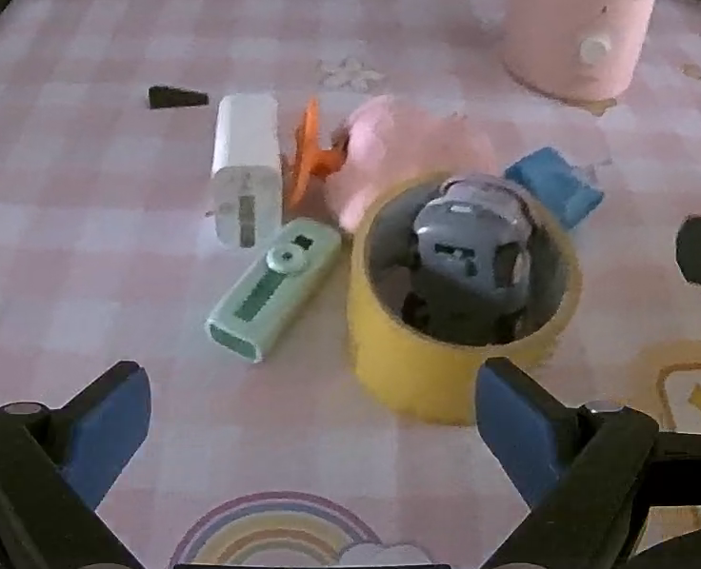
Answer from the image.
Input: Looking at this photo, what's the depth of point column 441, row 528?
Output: approx. 22.6 centimetres
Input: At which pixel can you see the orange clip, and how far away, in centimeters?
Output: column 307, row 155, 28.6 centimetres
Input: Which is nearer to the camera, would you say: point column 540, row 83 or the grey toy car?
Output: the grey toy car
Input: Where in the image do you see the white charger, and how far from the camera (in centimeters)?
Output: column 245, row 165, 27.4 centimetres
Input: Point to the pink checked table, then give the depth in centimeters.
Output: column 46, row 135, 34.3 centimetres
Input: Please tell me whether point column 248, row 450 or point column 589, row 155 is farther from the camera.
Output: point column 589, row 155
